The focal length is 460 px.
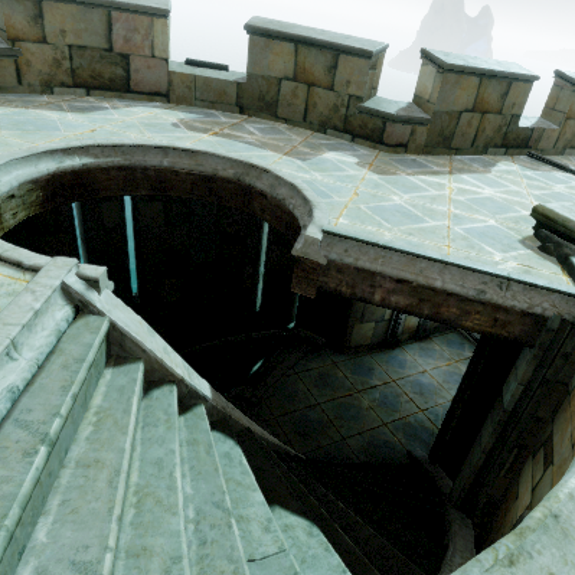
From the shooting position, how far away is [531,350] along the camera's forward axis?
4.44 m

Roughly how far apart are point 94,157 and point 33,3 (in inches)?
123

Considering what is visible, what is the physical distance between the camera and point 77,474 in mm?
2649

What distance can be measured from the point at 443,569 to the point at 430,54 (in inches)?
290

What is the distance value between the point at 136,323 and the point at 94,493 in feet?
4.41

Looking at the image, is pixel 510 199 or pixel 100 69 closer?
pixel 510 199

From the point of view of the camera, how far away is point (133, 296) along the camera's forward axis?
11.1m

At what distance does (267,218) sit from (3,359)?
4.04m

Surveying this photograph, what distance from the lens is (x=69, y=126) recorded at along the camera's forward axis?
6.68 metres

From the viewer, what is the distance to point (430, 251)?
4475 mm

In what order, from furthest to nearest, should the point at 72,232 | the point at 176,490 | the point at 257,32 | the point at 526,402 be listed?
the point at 72,232, the point at 257,32, the point at 526,402, the point at 176,490

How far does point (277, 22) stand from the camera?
27.1 feet

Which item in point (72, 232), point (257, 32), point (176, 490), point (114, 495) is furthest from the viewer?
point (72, 232)

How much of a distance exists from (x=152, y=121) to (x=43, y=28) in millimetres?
2071

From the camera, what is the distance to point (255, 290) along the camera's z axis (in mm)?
10593

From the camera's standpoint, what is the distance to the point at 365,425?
845 centimetres

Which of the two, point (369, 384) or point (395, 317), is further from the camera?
point (395, 317)

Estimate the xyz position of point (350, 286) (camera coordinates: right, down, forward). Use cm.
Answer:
(67, 0, 473)

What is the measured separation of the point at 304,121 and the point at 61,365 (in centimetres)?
675

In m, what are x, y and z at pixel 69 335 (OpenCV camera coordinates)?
(-1.44, 0.33, 3.19)

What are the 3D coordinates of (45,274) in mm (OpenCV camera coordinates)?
(-1640, -76, 3320)

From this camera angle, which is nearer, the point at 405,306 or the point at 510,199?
the point at 405,306

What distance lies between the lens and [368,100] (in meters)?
7.97
